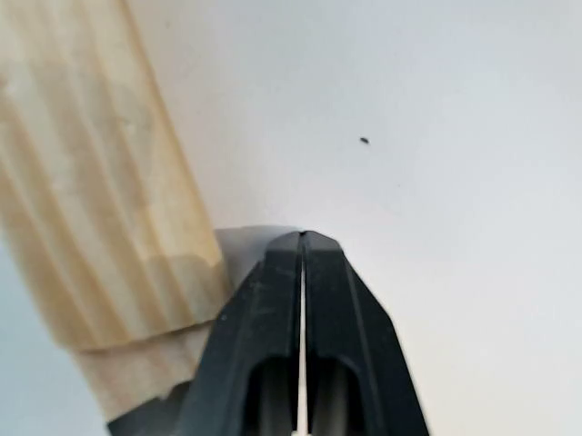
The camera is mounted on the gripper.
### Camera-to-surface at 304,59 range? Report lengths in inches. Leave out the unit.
3.6

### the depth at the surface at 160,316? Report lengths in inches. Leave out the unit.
3.0

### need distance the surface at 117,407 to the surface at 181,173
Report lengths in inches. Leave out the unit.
2.8

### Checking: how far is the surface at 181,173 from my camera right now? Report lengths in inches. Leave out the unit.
3.0

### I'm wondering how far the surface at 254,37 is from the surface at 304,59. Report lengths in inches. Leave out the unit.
0.7

